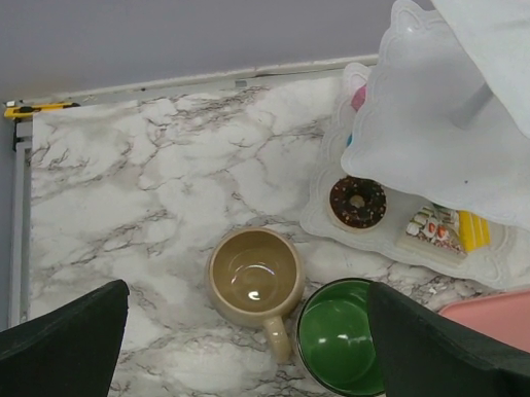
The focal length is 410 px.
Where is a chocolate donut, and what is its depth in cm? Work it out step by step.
Position in the image: (358, 201)
Edge pixels: (329, 198), (385, 208)
Size in pixels = sqrt((385 - 329)**2 + (208 - 198)**2) = 57 px
Actual size ~ 6.4 cm
Distance = focal length * actual size / size in pixels = 410 * 6.4 / 57 = 46.0 cm
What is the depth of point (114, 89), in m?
0.544
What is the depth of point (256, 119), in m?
0.526
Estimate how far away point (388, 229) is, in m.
0.471
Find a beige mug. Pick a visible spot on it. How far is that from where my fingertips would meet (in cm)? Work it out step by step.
Where the fingertips would meet: at (246, 290), depth ~ 14.9 cm
Beige mug: at (255, 276), depth ~ 45.2 cm
Ahead = object depth - fingertip depth = 45.2 - 14.9 = 30.3 cm
Right of the fingertips ~ -0.3 cm
Down from the fingertips ~ 2.2 cm
Distance = sqrt(ahead**2 + right**2 + down**2) = sqrt(30.3**2 + (-0.3)**2 + 2.2**2) = 30.4 cm
